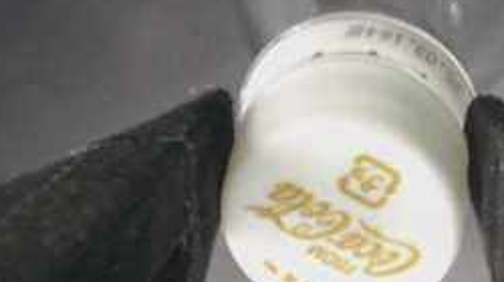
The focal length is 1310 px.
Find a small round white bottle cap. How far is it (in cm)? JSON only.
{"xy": [347, 198], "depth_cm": 15.2}
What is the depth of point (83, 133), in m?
0.402
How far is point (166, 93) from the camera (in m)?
0.390
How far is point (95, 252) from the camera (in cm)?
10.3
